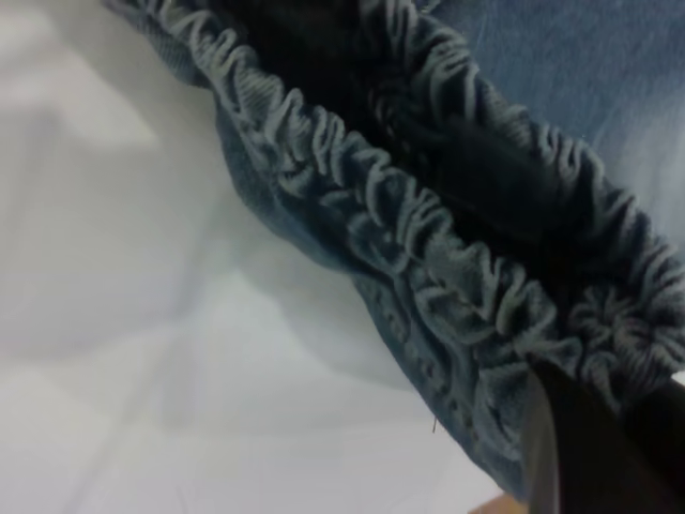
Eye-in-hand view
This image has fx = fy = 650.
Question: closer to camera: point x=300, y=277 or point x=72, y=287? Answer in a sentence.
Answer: Between point x=72, y=287 and point x=300, y=277, the nearer to the camera turns out to be point x=72, y=287.

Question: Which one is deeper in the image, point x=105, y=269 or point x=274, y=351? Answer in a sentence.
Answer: Of point x=274, y=351 and point x=105, y=269, the camera is farther from point x=274, y=351.

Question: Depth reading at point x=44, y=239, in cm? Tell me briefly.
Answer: By my estimate, point x=44, y=239 is 18.6 cm from the camera.

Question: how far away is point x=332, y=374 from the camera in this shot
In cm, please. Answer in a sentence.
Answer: The distance between the camera and point x=332, y=374 comes out to 26.3 cm.

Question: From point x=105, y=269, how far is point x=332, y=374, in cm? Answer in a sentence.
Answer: A string stretched from point x=105, y=269 to point x=332, y=374 would measure 10.2 cm.

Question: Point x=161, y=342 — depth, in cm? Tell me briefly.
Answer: The z-distance from the camera to point x=161, y=342 is 21.7 cm.

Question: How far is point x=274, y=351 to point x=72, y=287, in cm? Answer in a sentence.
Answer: Measured in 3D, the distance from point x=274, y=351 to point x=72, y=287 is 7.7 cm.

